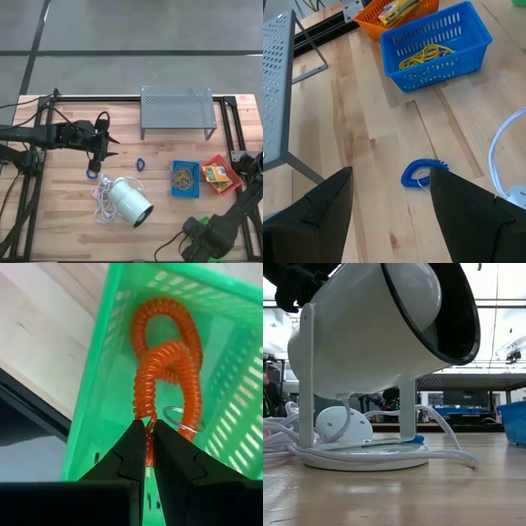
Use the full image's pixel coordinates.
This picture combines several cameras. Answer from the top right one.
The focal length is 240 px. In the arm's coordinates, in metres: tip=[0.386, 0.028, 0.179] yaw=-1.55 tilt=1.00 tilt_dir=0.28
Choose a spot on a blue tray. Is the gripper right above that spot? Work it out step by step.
Blue tray: pixel (439, 45)
Spot straight below the gripper: (448, 244)
Gap right in the picture ≈ 0.043 m (measured in the arm's xy plane; from this camera angle, the point appears left of the landing spot)
Gap up in the picture ≈ 0.312 m
Picture right, in the arm's axes = (cos(yaw), sin(yaw)) = (cos(-1.55), sin(-1.55)) = (0.021, -1.000)
Picture up, in the arm's axes = (-sin(yaw), cos(yaw)) = (1.000, 0.021)
Move = gap right × picture right + gap up × picture up = 0.043 × (0.021, -1.000) + 0.312 × (1.000, 0.021) = (0.313, -0.036) m
Goal = tip + move = (0.386, 0.028) + (0.313, -0.036) = (0.699, -0.008) m
Distance to move = √(0.313² + (-0.036)²) = 0.315 m
Lined up (within 0.02 m)? 0.315 ≥ 0.02, so no
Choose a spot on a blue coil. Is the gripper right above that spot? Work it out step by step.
Blue coil: pixel (422, 173)
Spot straight below the gripper: (448, 244)
Gap right in the picture ≈ -0.018 m
Gap up in the picture ≈ 0.087 m
Picture right, in the arm's axes = (cos(yaw), sin(yaw)) = (cos(-1.55), sin(-1.55)) = (0.021, -1.000)
Picture up, in the arm's axes = (-sin(yaw), cos(yaw)) = (1.000, 0.021)
Move = gap right × picture right + gap up × picture up = -0.018 × (0.021, -1.000) + 0.087 × (1.000, 0.021) = (0.087, 0.020) m
Goal = tip + move = (0.386, 0.028) + (0.087, 0.020) = (0.473, 0.048) m
Distance to move = √(0.087² + 0.020²) = 0.089 m
Lined up (within 0.02 m)? 0.089 ≥ 0.02, so no
